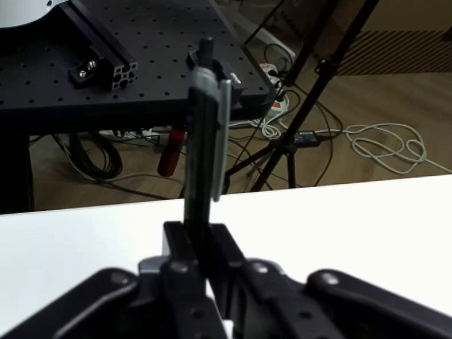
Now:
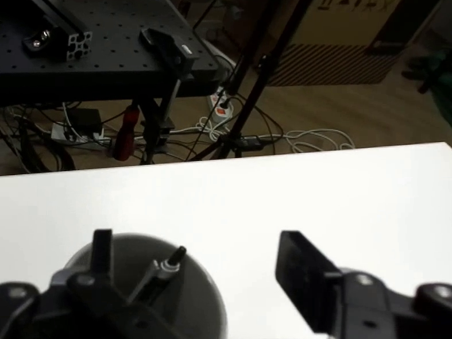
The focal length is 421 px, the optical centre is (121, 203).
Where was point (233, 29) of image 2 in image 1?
[293, 14]
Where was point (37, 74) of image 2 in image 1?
[82, 107]
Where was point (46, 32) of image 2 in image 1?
[92, 62]
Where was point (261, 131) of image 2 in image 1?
[318, 126]
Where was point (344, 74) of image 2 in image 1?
[416, 62]
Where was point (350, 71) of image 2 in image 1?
[424, 59]
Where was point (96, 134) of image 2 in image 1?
[144, 131]
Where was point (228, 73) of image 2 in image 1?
[285, 63]
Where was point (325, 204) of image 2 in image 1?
[379, 243]
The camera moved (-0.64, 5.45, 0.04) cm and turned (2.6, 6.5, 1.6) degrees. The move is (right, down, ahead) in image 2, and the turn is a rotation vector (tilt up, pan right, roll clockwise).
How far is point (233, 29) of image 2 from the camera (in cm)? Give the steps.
Same point in image 1: (293, 14)
Lens distortion: small
With the camera's turn undone = (293, 14) rotated by (-2.6, -6.5, -1.6) degrees = (232, 39)
Parallax in y = 39 − 29 = 10 px
Pixels from centre = 39 − 203 = -164 px
Depth = (focal length × move down − pixels from centre × move ahead) / parallax = (421 × 5.45 − (-164) × 0.04) / 10 = (2294.45 − (-6.56)) / 10 = 2301.01 / 10 = 230.1 cm
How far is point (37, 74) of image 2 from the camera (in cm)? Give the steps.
Same point in image 1: (82, 107)
Lens distortion: small
With the camera's turn undone = (82, 107) rotated by (-2.6, -6.5, -1.6) degrees = (31, 127)
Parallax in y = 127 − 74 = 53 px
Pixels from centre = 127 − 203 = -76 px
Depth = (focal length × move down − pixels from centre × move ahead) / parallax = (421 × 5.45 − (-76) × 0.04) / 53 = (2294.45 − (-3.04)) / 53 = 2297.49 / 53 = 43.3 cm
